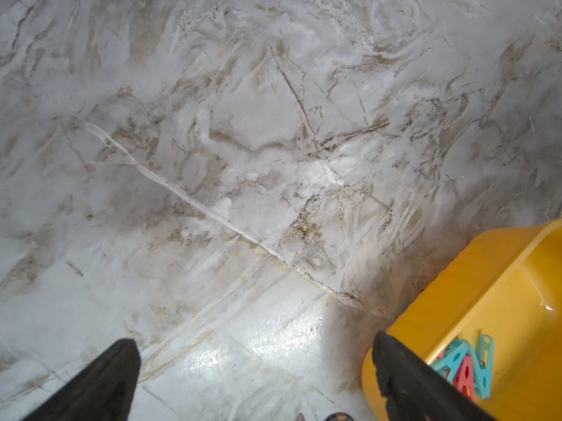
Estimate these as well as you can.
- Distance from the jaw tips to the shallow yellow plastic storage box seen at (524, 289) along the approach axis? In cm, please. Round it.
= 14
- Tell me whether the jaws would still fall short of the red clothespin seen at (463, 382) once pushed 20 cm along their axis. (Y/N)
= N
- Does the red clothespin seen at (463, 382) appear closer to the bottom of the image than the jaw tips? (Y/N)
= Y
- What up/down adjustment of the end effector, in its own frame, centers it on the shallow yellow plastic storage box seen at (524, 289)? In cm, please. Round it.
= down: 11
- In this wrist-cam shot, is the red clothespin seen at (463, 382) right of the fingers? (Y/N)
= Y
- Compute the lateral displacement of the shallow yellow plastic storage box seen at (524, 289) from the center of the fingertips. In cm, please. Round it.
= right: 29
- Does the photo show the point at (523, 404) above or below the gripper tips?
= below
